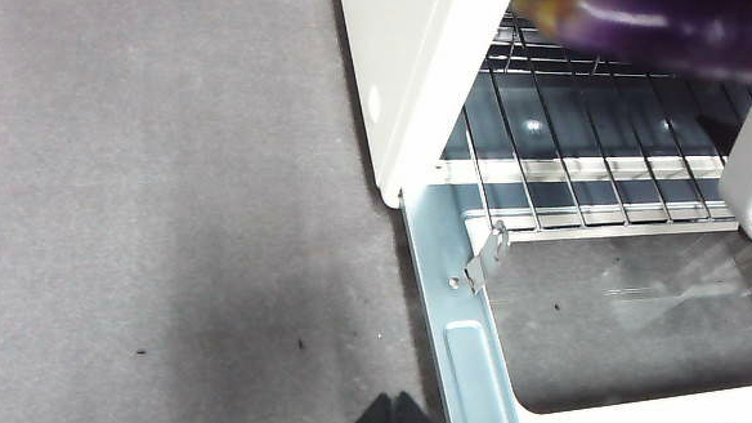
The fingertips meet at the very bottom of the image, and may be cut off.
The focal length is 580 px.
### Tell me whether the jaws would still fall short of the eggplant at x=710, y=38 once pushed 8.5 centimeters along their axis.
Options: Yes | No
Yes

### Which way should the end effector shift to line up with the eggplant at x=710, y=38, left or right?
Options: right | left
right

